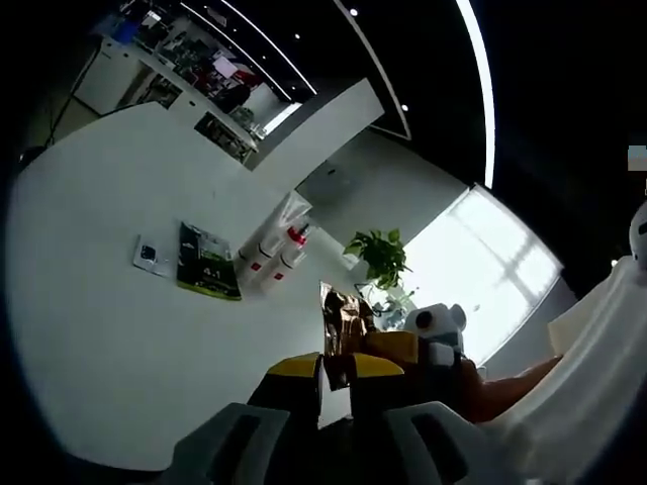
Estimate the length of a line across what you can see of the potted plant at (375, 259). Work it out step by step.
Physical span ≈ 33.9 cm
Edge pixels: (368, 231), (384, 289)
Span in pixels = √((384 - 368)² + (289 - 231)²) = 60 px
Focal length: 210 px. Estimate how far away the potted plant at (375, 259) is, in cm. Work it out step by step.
Depth = focal length × physical span / span in pixels = 210 × 33.9 / 60 = 118.7 cm
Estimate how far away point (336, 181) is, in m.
3.330
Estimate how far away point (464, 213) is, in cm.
231.6
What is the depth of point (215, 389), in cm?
17.6
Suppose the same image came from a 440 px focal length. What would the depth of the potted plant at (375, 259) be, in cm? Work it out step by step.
Depth = focal length × physical span / span in pixels = 440 × 33.9 / 60 = 248.6 cm
